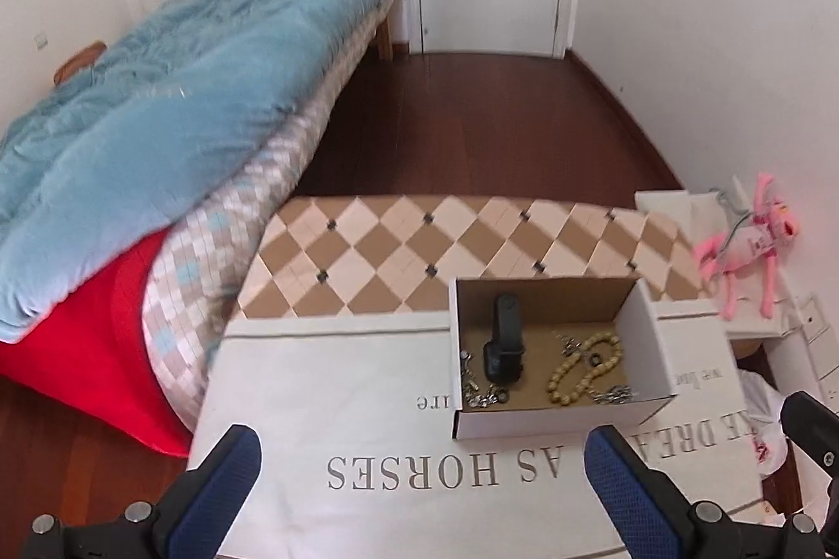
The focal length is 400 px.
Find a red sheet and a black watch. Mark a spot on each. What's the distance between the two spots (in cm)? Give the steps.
Red sheet: at (95, 339), depth ≈ 38.4 cm
Black watch: at (504, 349), depth ≈ 32.2 cm
Difference in the image plane ≈ 49.1 cm
Depth difference = 38.4 - 32.2 = 6.2 cm
Straight-line distance = √(difference in the image plane² + depth difference²) = √(49.1² + 6.2²) = 49.5 cm
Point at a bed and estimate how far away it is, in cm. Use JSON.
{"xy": [237, 211], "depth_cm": 50.2}
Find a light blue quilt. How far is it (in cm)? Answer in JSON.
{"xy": [147, 134], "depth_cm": 38.2}
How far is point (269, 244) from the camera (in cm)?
47.0
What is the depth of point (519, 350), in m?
0.322
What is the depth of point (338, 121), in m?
1.510
